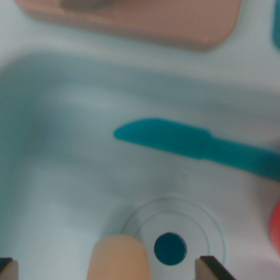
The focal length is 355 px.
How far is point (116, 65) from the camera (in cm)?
14.8
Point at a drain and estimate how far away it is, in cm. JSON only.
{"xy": [170, 247], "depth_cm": 20.4}
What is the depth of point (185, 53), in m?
0.14
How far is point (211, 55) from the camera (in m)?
0.14
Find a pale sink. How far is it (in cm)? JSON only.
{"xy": [35, 192], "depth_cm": 20.6}
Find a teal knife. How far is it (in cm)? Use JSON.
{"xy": [169, 139], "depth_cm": 20.3}
